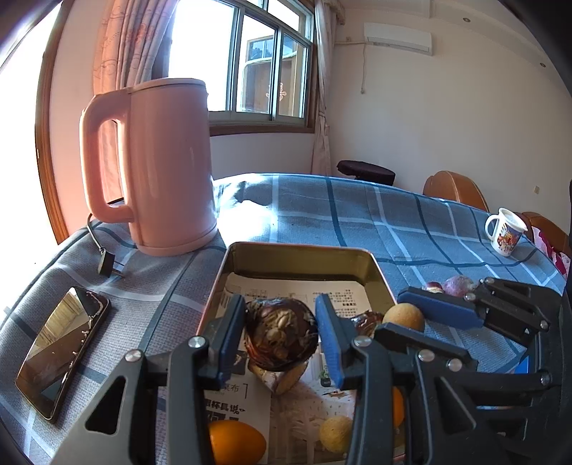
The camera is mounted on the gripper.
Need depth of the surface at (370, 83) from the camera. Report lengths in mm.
1797 mm.
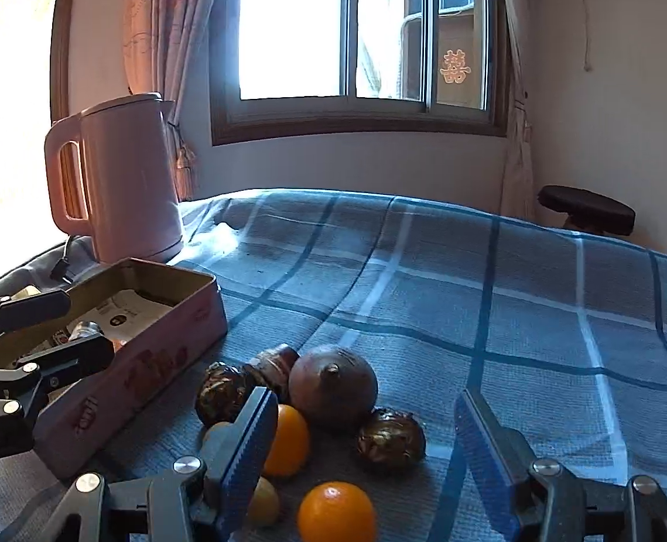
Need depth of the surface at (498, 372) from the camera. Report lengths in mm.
236 mm.
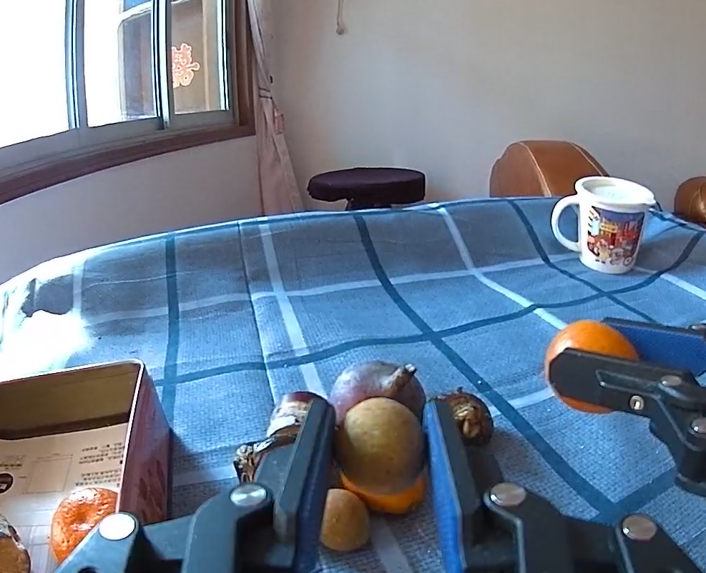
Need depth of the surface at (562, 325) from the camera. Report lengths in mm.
334 mm.
